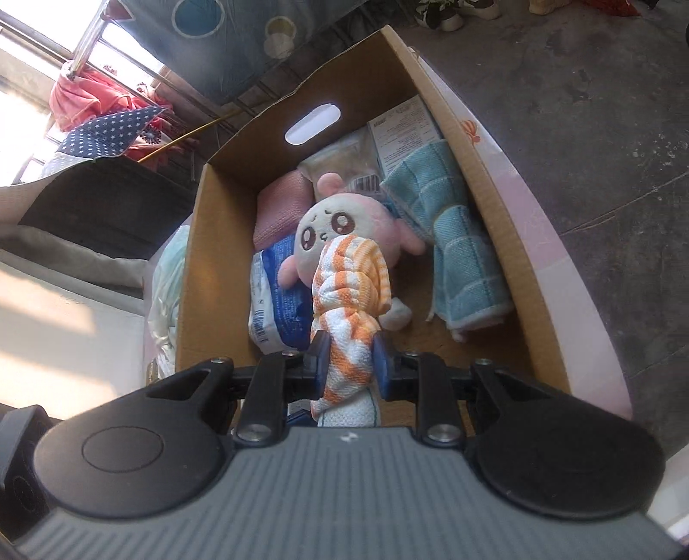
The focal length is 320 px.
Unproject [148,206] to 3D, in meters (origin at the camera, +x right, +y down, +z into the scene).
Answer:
(-0.648, -0.199, 0.870)

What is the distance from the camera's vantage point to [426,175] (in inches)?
8.21

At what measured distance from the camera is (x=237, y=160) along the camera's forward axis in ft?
1.18

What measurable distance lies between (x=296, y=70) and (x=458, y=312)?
1.44 meters

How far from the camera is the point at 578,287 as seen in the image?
0.20 metres

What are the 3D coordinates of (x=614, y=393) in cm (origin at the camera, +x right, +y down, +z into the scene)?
(18.3, 8.7, 15.5)

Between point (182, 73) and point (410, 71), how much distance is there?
1.35 m

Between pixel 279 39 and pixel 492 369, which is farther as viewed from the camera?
pixel 279 39

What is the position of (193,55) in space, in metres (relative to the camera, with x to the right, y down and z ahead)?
(-0.654, -0.882, 1.003)

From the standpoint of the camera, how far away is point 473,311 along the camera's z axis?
17.2 centimetres

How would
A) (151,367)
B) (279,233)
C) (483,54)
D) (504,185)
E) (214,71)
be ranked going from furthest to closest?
(214,71) → (483,54) → (151,367) → (279,233) → (504,185)

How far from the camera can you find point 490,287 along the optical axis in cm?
16.3

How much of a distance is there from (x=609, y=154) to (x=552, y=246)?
2.175 feet

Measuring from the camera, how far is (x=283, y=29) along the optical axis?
1.00 m

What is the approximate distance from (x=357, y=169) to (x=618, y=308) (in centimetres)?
61.0

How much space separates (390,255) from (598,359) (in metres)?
0.18

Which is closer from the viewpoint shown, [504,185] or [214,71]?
[504,185]

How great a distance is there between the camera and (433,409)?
6.6cm

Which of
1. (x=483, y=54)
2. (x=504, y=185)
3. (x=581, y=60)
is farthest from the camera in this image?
(x=483, y=54)

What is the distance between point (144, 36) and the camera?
84.1 cm

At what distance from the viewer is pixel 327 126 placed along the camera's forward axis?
1.103 ft

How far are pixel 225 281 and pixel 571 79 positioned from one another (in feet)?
3.45

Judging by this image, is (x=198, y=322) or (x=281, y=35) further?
(x=281, y=35)
